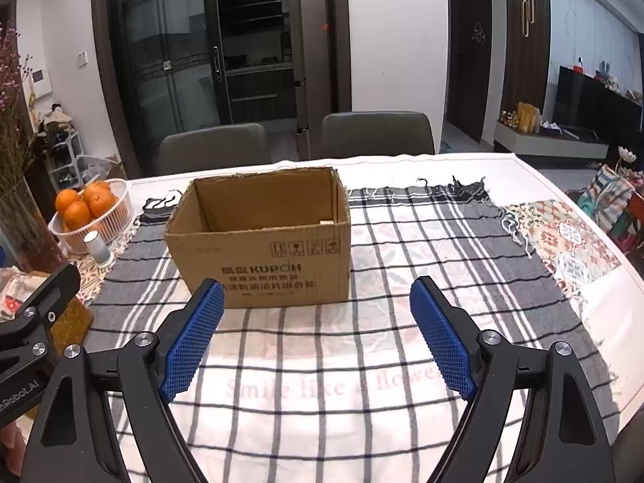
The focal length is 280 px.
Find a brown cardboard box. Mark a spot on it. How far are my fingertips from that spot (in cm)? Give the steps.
Where the fingertips would meet: at (318, 282), depth ≈ 12.9 cm
Brown cardboard box: at (269, 236), depth ≈ 31.3 cm
Forward = object depth - fingertip depth = 31.3 - 12.9 = 18.4 cm
Right of the fingertips ≈ -5.3 cm
Down from the fingertips ≈ -0.2 cm
Straight-line distance = √(forward² + right² + down²) = √(18.4² + (-5.3)² + (-0.2)²) = 19.1 cm
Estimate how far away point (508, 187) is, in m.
0.64
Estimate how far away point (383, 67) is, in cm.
140.4
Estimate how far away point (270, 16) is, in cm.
292.3
